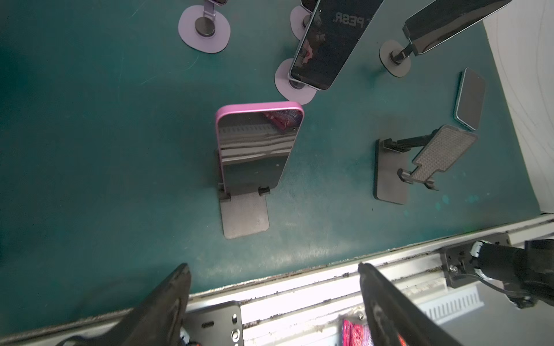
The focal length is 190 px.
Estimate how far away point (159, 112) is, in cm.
29.2
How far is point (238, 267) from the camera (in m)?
0.285
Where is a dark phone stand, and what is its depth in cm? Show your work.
Location: (205, 28)
Opposite edges: (181, 39), (226, 19)
Size in the image = √((226 − 181)² + (39 − 19)²) = 49 px
Real size ≈ 8.5 cm
Depth = focal length × real size ÷ size in the image = 190 × 8.5 ÷ 49 = 33.0 cm
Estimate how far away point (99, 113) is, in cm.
27.0
